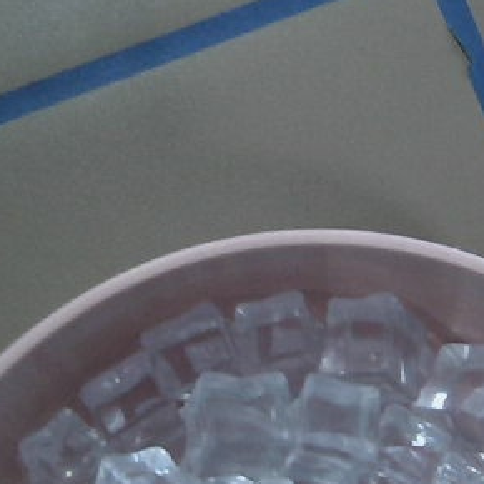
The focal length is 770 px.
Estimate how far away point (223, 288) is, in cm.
19.8
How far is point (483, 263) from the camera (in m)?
0.169
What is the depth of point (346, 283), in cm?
20.0
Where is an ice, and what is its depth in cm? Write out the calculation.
Position in the image: (336, 411)
Endpoints: (294, 430), (377, 439)
Size in the image = sqrt((377 - 294)^2 + (439 - 430)^2) = 83 px
Real size ≈ 2.2 cm
Depth = focal length * real size / size in the image = 770 * 2.2 / 83 = 20.4 cm
